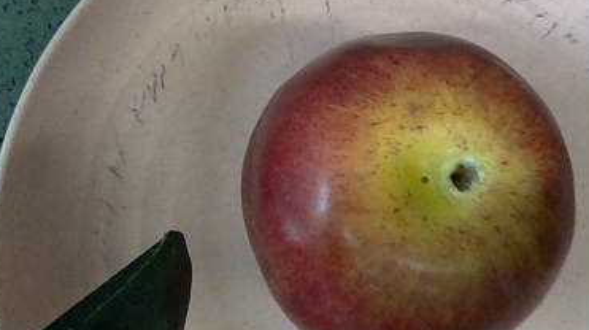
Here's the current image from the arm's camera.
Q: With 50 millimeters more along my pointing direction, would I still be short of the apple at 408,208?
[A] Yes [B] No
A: B
